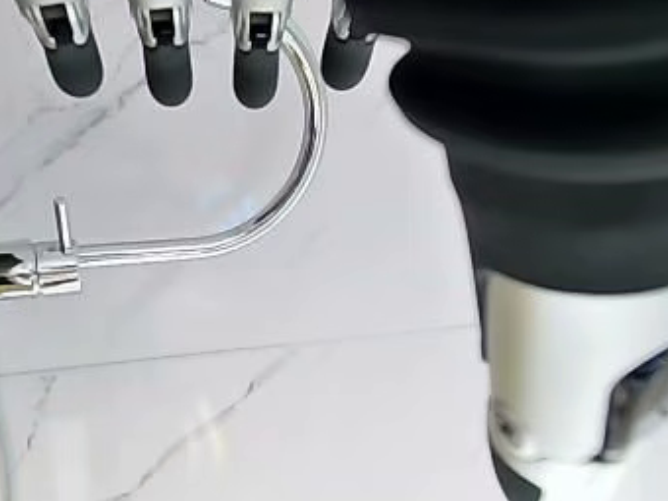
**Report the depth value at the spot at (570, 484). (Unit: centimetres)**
~9.0 cm

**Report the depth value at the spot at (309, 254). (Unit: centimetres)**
~63.1 cm

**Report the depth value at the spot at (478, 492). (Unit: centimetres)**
~74.0 cm

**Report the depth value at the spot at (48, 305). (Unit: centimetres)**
~54.9 cm

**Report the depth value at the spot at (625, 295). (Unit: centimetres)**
~6.9 cm

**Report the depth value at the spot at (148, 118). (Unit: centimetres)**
~55.8 cm

